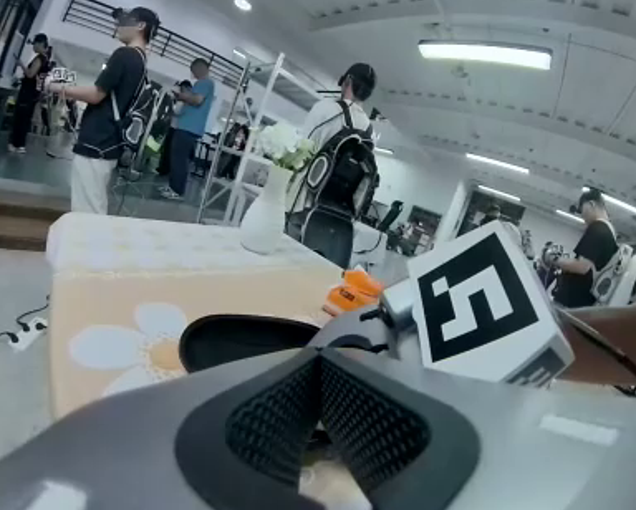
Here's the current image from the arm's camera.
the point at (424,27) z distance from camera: 72.1 in
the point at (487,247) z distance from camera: 4.3 in
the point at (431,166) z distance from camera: 171.3 in
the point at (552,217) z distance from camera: 156.5 in
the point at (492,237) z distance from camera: 4.3 in
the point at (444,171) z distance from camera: 168.0 in
